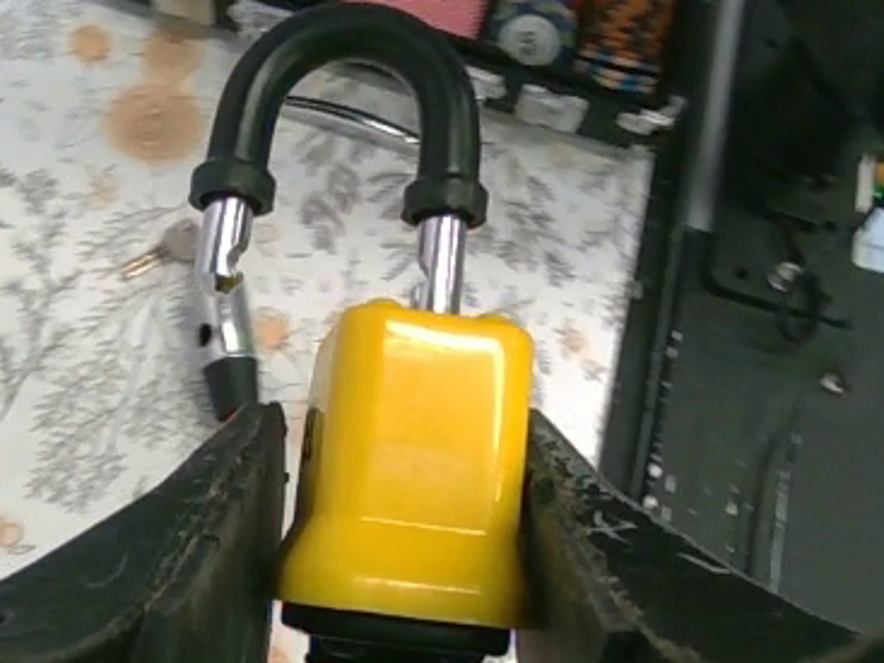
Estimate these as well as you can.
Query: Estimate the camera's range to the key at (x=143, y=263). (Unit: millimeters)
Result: 459 millimeters
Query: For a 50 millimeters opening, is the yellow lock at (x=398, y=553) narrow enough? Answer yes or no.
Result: yes
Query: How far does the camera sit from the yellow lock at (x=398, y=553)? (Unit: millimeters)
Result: 106 millimeters
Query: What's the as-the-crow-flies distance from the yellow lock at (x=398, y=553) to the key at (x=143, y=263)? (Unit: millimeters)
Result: 374 millimeters
